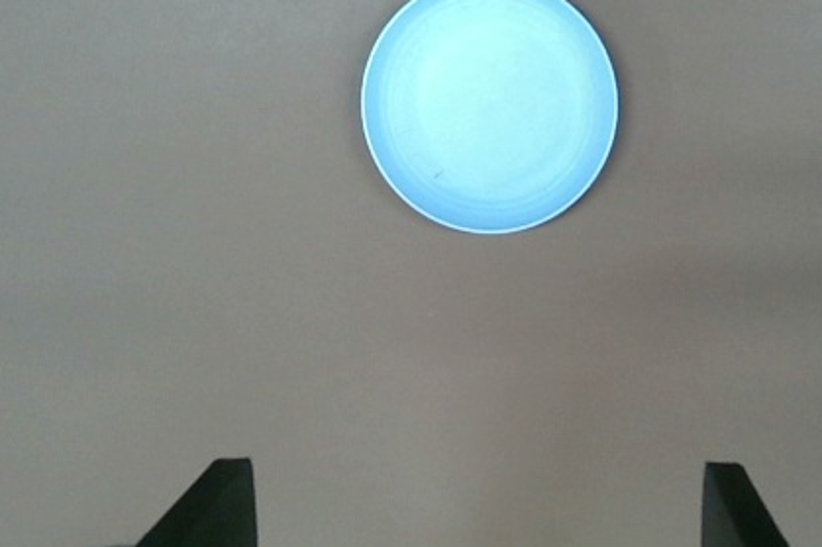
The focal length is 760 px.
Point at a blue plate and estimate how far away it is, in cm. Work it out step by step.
Location: (491, 104)
Opposite edges: (361, 103), (616, 103)
Size in pixels = 616 - 361 = 255 px
True size: about 19.7 cm
Depth = focal length * true size / size in pixels = 760 * 19.7 / 255 = 58.7 cm
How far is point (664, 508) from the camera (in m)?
0.677
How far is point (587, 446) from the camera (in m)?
0.667
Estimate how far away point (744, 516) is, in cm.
12.7
